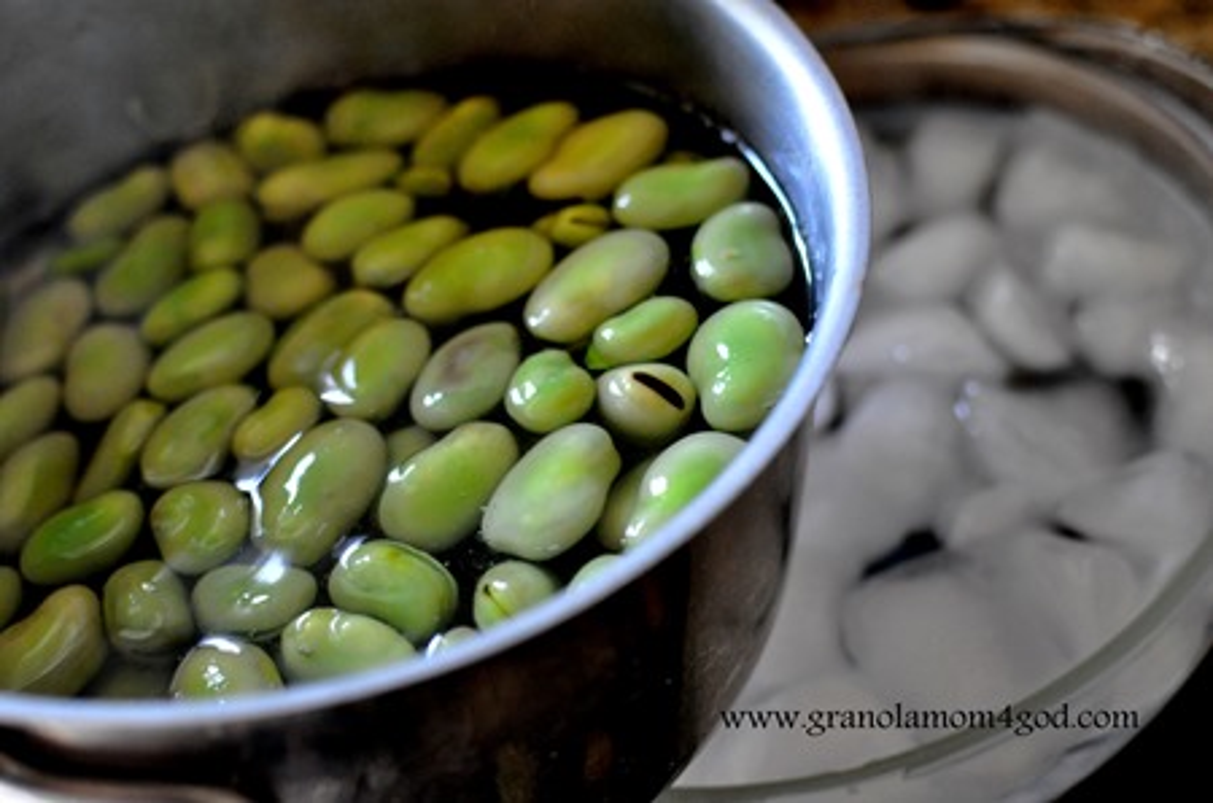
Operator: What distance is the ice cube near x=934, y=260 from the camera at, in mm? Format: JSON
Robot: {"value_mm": 499}
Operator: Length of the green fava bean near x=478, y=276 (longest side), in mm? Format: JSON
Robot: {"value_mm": 25}
